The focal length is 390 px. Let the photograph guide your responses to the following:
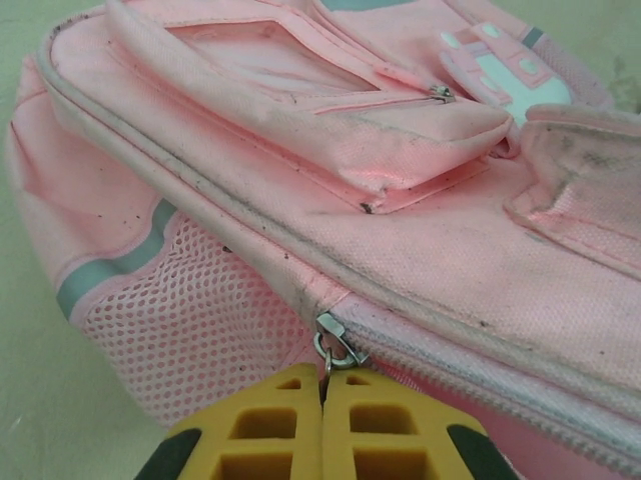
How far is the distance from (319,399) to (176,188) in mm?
69

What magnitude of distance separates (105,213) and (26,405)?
11.2 centimetres

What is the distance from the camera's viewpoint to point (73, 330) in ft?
0.648

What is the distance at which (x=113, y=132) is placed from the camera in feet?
0.399

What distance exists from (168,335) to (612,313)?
11.5 cm

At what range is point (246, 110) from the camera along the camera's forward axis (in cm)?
10.7

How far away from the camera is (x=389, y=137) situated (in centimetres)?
9.8

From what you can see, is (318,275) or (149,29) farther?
(149,29)

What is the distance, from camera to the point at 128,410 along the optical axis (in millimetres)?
185

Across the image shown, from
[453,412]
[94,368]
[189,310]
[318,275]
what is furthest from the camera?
[94,368]

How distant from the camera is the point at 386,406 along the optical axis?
2.82 inches

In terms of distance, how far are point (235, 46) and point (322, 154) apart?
11.9 cm

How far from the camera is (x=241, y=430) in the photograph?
69mm

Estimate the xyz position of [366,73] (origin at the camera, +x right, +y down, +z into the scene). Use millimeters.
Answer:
(24, -78, 185)

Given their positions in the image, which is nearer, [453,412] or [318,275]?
[453,412]

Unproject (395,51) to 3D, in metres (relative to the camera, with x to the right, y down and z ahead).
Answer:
(0.042, -0.100, 0.209)

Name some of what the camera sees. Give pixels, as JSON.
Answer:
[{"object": "mesh pocket", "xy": [170, 330]}]

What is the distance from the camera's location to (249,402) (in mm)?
73
